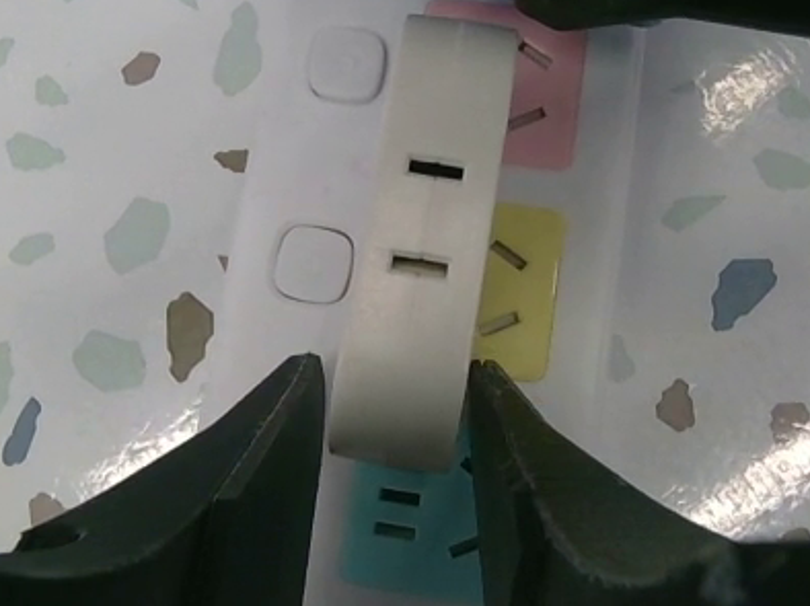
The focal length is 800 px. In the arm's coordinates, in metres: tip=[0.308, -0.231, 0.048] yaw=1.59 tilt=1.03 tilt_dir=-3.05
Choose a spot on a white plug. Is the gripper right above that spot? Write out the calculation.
White plug: at (406, 354)
Where the gripper would land: (394, 374)
Offset right in the picture: about 0.009 m
Offset up in the picture: about 0.001 m
Picture right, in the arm's axes = (cos(yaw), sin(yaw)) = (cos(1.59), sin(1.59)) = (-0.019, 1.000)
Picture up, in the arm's axes = (-sin(yaw), cos(yaw)) = (-1.000, -0.019)
Move = offset right * picture right + offset up * picture up = 0.009 * (-0.019, 1.000) + 0.001 * (-1.000, -0.019) = (-0.001, 0.009) m
Target = tip + move = (0.308, -0.231) + (-0.001, 0.009) = (0.307, -0.222) m
Length of the move = sqrt((-0.001)^2 + 0.009^2) = 0.009 m
Lined up (within 0.02 m)? 0.009 < 0.02, so yes
